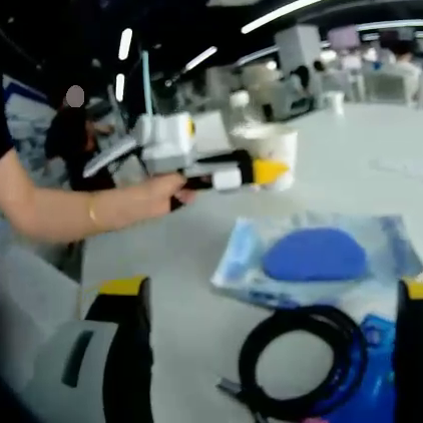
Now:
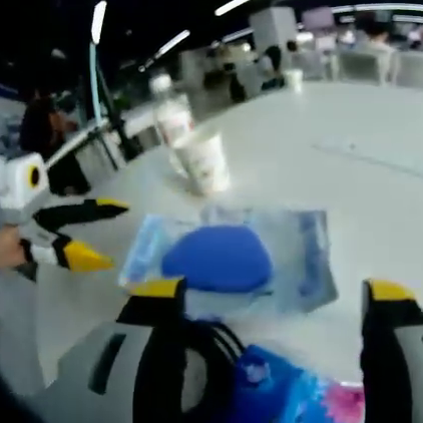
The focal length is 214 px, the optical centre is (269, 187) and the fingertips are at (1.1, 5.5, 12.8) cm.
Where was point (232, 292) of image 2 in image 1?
[337, 279]
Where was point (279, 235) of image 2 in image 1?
[367, 233]
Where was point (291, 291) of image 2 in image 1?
[387, 272]
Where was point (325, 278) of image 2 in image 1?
[413, 260]
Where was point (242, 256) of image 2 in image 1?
[341, 251]
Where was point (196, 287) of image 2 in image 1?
[303, 279]
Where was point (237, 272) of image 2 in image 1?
[340, 263]
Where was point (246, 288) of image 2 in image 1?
[350, 274]
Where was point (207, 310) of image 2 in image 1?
[319, 296]
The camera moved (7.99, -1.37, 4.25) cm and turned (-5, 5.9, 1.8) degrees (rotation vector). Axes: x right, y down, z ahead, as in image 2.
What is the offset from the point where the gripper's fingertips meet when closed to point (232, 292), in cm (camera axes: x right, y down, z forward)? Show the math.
Match in image 1: (337, 279)
Lens distortion: too large to triangulate
Depth ~ 15.6 cm
Right of the camera ~ -3.0 cm
Down from the camera ~ 8.4 cm
From the fingertips = (right, down, depth) - fingertips = (-3.0, 8.4, 15.6) - (1.1, 5.5, 12.8) = (-4.1, 2.9, 2.8) cm
Is that point where the fingertips would close? no
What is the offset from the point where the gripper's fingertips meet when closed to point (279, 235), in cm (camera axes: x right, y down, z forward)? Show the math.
Match in image 1: (367, 233)
Lens distortion: too large to triangulate
Depth ~ 19.4 cm
Right of the camera = (x - centre x) * depth / focal length = (279 - 269) * 19.4 / 214 = 0.9 cm
Down from the camera = (y - centre y) * depth / focal length = (235 - 187) * 19.4 / 214 = 4.4 cm
From the fingertips = (right, down, depth) - fingertips = (0.9, 4.4, 19.4) - (1.1, 5.5, 12.8) = (-0.2, -1.1, 6.6) cm
Is that point where the fingertips would close? no
